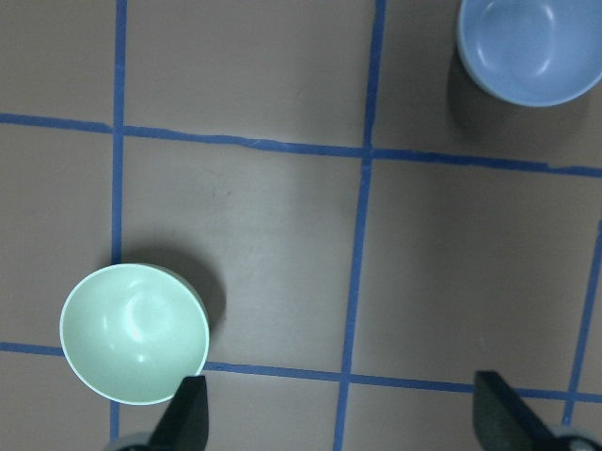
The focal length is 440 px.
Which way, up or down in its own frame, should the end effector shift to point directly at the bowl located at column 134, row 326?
Move the gripper down.

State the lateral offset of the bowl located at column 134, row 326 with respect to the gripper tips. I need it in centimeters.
18.7 centimeters left, roughly.

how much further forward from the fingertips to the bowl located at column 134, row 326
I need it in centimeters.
Approx. 27.8 centimeters.

